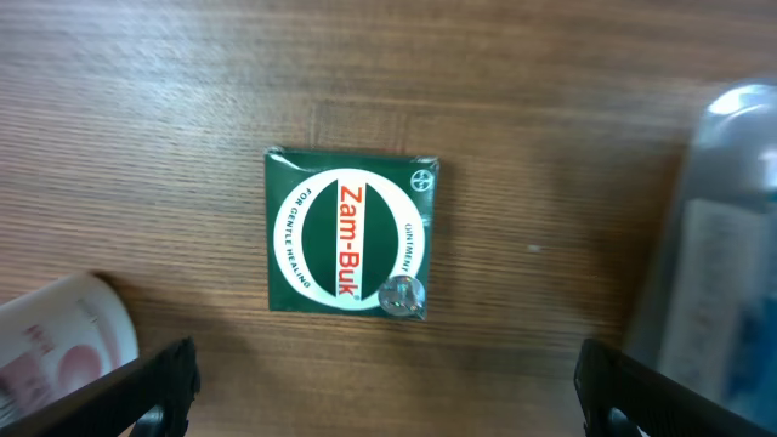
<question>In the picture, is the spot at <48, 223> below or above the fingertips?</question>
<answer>Above</answer>
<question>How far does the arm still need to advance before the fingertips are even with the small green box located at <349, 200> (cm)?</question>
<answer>6.2 cm</answer>
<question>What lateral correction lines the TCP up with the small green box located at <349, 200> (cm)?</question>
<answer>Left by 1.5 cm</answer>
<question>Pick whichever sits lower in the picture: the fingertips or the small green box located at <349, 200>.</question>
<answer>The fingertips</answer>
